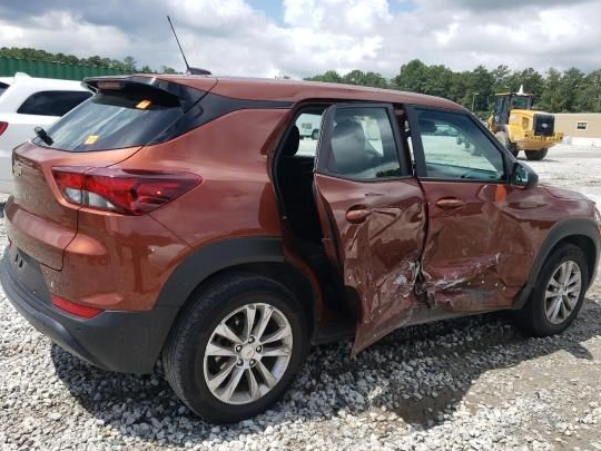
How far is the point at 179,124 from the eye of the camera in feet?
8.69

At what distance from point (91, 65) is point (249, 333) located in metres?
17.7

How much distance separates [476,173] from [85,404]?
9.45 ft

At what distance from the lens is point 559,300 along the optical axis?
4349 millimetres

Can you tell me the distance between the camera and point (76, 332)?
249 cm

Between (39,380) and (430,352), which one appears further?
(430,352)

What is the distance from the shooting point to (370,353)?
377 cm

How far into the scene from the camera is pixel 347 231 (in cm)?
288

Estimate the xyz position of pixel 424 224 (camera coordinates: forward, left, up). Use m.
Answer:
(3.34, -0.76, 0.01)

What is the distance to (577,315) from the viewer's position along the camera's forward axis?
4695 mm

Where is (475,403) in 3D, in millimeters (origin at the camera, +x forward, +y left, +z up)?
(3305, -1063, -1081)

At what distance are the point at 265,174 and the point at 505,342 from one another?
8.46 ft

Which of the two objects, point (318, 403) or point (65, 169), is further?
point (318, 403)

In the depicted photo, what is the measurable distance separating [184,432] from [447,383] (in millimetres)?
1715

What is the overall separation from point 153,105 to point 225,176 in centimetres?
54

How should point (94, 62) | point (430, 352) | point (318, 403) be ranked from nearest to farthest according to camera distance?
point (318, 403) → point (430, 352) → point (94, 62)

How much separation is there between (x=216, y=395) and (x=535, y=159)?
85.0 feet

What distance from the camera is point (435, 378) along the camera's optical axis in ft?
11.7

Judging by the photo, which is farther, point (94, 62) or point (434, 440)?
point (94, 62)

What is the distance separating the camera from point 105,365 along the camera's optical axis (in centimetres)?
255

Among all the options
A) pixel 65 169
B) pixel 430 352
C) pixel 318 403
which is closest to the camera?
pixel 65 169

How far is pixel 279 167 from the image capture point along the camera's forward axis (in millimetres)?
3206

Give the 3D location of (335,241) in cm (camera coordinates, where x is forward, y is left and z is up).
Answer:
(286, -18, -8)
